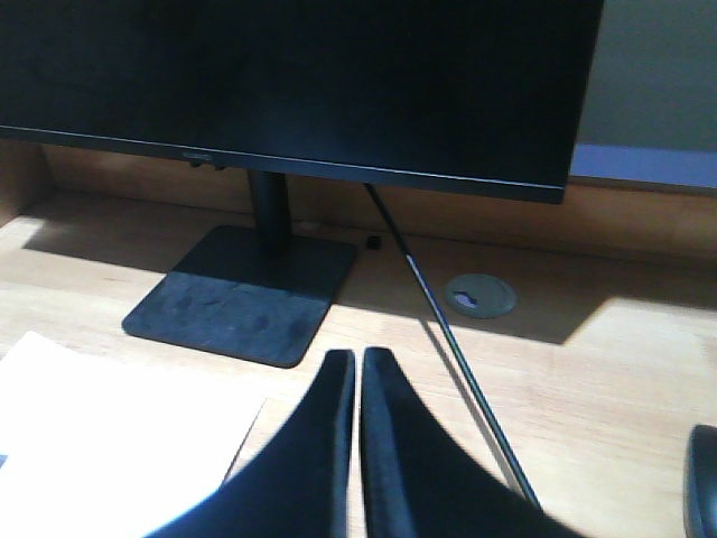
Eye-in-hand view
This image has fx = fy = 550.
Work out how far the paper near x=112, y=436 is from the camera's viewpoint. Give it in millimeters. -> 412 millimeters
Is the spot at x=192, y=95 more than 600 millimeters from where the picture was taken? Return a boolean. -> false
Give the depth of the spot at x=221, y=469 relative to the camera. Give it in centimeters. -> 38.6 centimeters
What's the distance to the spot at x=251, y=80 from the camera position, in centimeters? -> 38.5 centimeters
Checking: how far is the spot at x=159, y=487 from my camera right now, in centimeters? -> 37.6 centimeters
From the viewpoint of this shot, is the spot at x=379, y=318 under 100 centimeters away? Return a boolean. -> true
